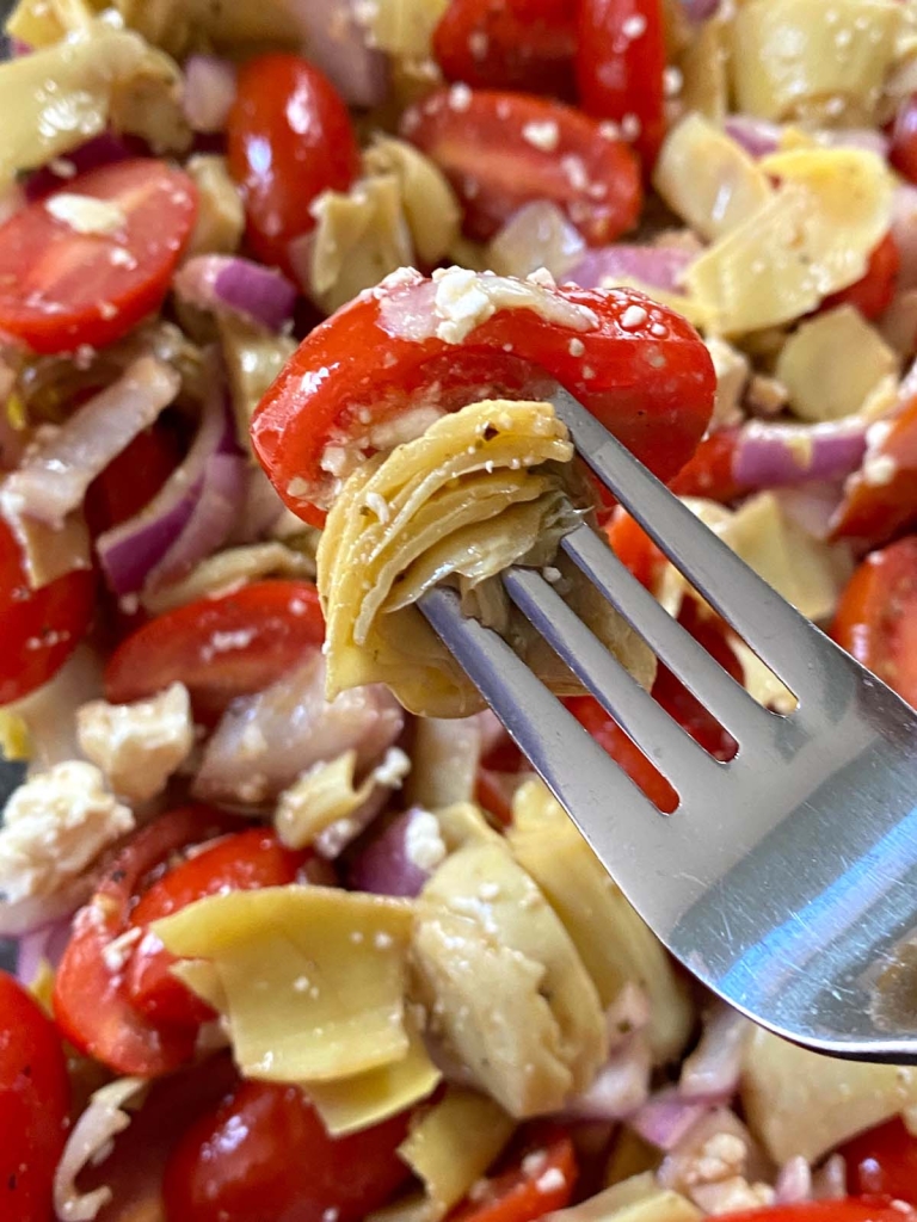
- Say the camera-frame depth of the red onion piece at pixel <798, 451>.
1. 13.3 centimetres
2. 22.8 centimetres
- 2.
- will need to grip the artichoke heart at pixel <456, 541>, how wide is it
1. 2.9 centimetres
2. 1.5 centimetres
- 1.
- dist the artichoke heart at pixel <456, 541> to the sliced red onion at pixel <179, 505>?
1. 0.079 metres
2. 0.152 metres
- 1.
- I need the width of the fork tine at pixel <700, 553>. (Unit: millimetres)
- 4 millimetres.
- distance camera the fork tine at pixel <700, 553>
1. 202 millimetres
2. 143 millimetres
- 2.
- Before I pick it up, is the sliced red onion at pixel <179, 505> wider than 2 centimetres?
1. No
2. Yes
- 1.
